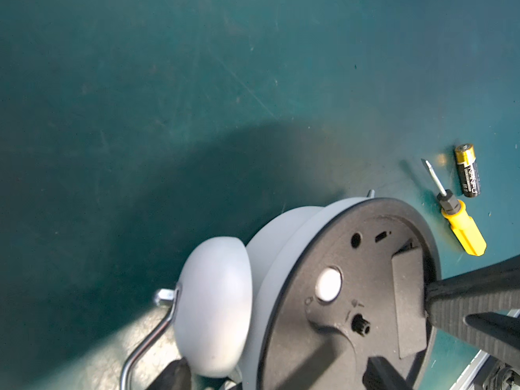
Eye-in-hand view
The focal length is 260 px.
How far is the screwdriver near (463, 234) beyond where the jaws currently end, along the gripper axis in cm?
14.8cm
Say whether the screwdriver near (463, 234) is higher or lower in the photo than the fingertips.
higher
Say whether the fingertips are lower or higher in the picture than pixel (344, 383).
higher
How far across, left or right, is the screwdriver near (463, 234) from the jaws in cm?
right: 16.9cm
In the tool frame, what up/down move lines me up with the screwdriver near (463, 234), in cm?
down: 4.3cm
